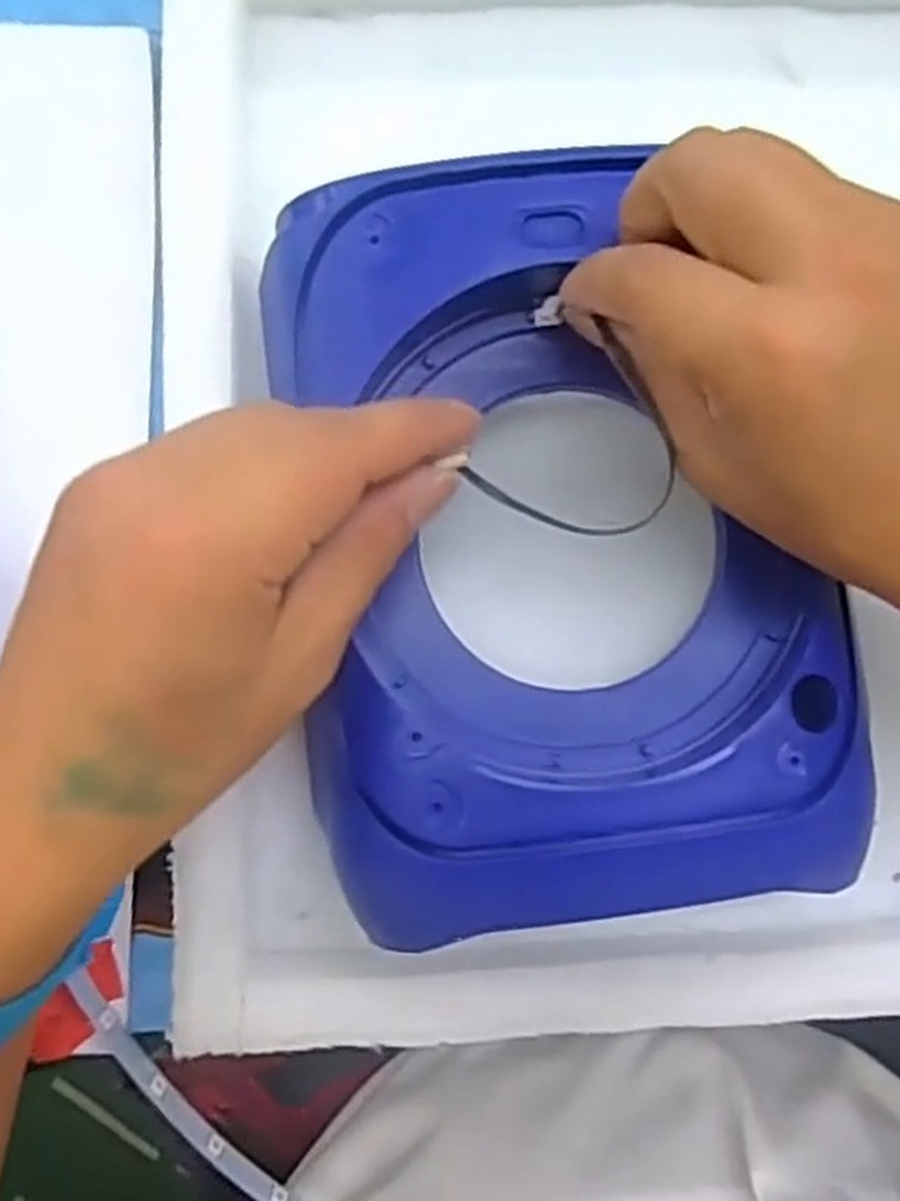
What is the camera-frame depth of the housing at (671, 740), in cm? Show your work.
Opposite edges: (489, 155), (601, 920)
Actual size parallel to the image plane ≈ 22.7 cm
Apparent size = √((601 - 489)² + (920 - 155)²) = 773 px
Focal length ≈ 1000 px
Distance = focal length · actual size / apparent size = 1000 · 22.7 / 773 = 29.4 cm
